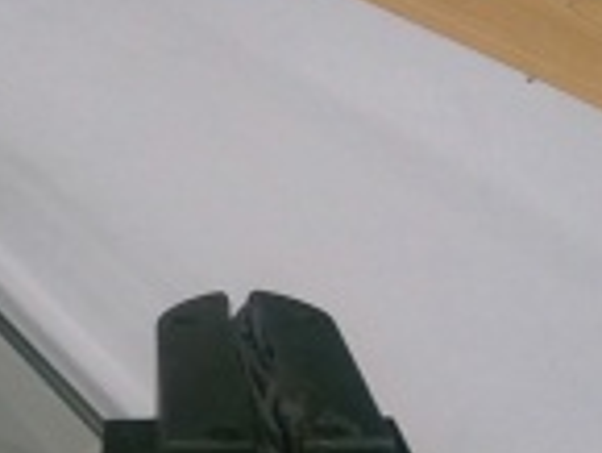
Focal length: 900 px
farthest of the spot at (301,322) and the spot at (591,135):
The spot at (591,135).
the spot at (400,238) distance from the spot at (301,322):
17 cm.
camera range to the spot at (379,56):
34 cm.
distant one of the spot at (80,205), the spot at (68,334):
The spot at (80,205).
